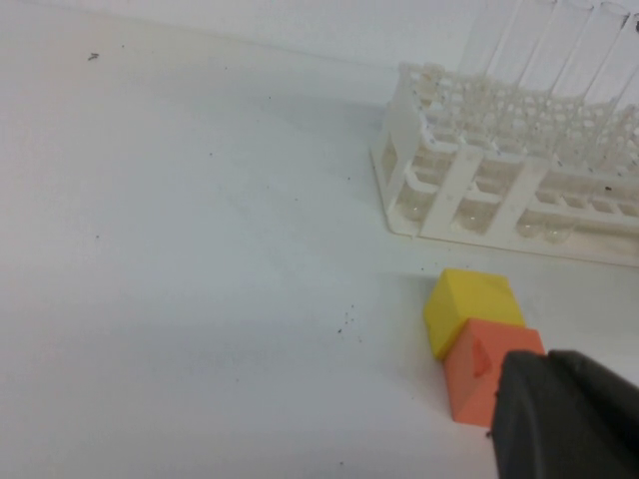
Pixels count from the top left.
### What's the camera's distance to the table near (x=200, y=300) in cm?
32.1

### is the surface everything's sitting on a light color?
yep, it's whitish

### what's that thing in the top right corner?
it's a white plastic rack with a grid of holes and some clear tubes standing in it.

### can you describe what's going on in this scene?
a pale tabletop with a few small dark marks takes up most of the view. on the right there's a white rack holding clear tubes, with a yellow block and an orange-red block in front of it. a dark gripper part pokes in at the bottom right.

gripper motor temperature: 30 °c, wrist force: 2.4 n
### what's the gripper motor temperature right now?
30 °c

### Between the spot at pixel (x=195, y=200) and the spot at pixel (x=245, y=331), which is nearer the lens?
spot at pixel (x=245, y=331)

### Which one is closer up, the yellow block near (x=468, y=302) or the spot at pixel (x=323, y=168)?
yellow block near (x=468, y=302)

